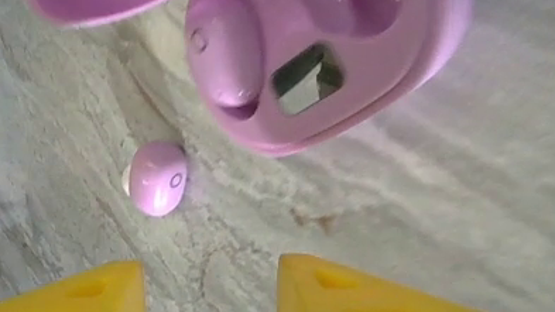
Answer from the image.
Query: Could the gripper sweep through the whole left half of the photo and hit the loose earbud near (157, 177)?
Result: yes
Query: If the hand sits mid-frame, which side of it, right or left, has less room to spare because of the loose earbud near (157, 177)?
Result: left
